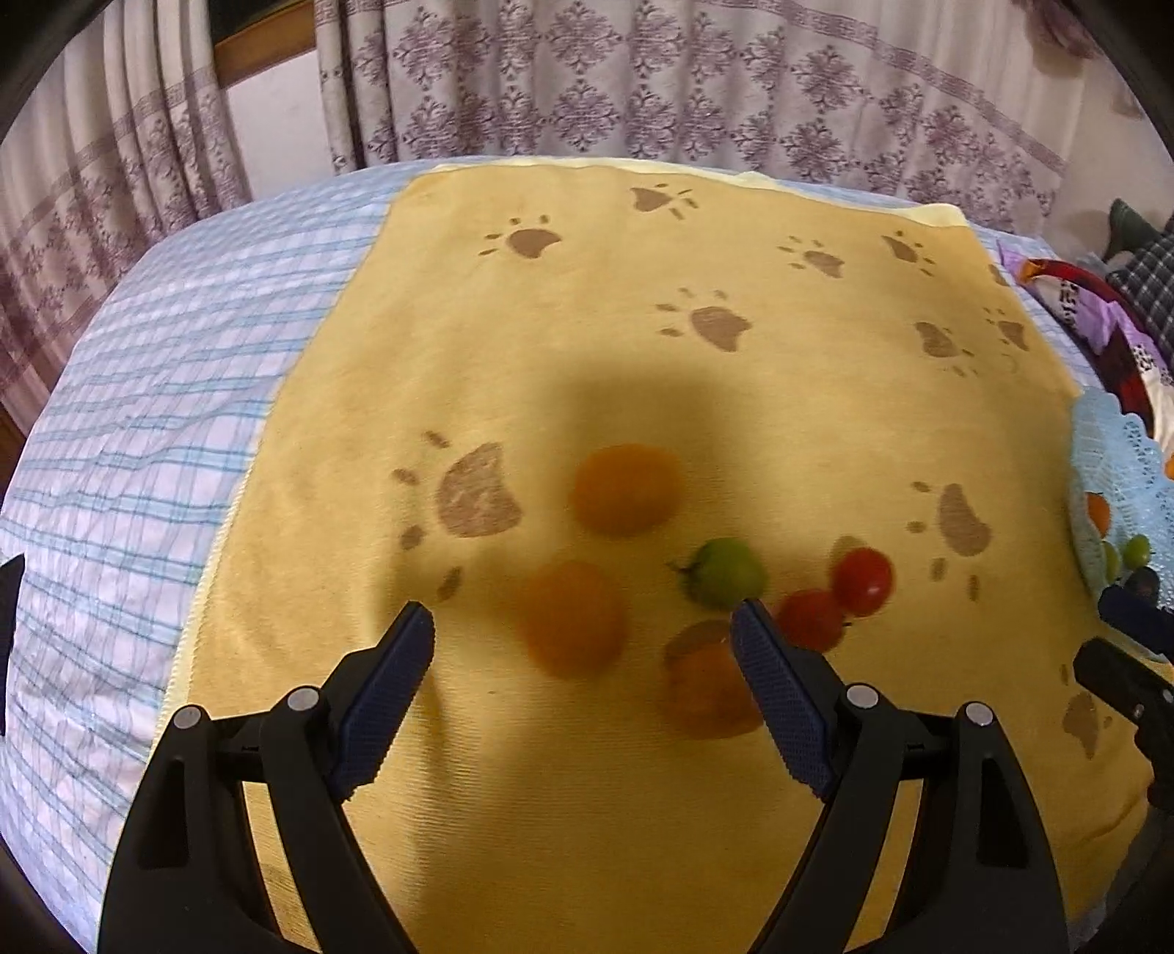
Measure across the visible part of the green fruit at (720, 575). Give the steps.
Physical span ≈ 3.0 cm
Edge pixels: (685, 592), (758, 558)
Apparent span = √((758 - 685)² + (592 - 558)²) = 81 px
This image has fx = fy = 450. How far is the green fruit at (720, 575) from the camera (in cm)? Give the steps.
Depth = focal length × physical span / apparent span = 450 × 3.0 / 81 = 16.7 cm
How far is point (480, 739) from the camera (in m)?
0.135
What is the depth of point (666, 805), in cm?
12.4
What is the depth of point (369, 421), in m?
0.200
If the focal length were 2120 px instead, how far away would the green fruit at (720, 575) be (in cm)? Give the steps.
Depth = focal length × physical span / apparent span = 2120 × 3.0 / 81 = 78.5 cm
